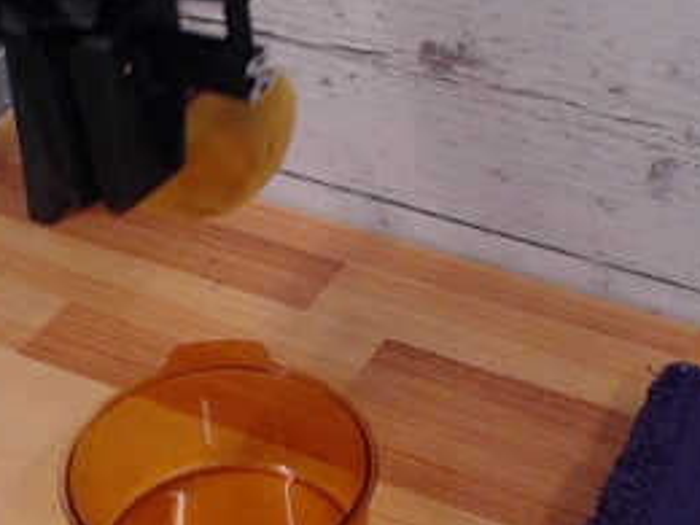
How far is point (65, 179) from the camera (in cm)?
43.4
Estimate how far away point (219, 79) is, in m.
0.392
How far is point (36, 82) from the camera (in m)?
0.414
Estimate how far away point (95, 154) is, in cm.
43.7
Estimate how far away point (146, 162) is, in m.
0.429
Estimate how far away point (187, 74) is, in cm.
39.7
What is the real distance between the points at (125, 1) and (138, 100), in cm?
2.4
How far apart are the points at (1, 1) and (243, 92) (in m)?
0.078
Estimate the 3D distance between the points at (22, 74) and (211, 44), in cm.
5.4
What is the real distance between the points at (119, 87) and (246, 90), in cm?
3.3
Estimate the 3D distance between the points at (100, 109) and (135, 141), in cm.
1.2
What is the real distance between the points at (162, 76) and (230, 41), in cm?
2.4
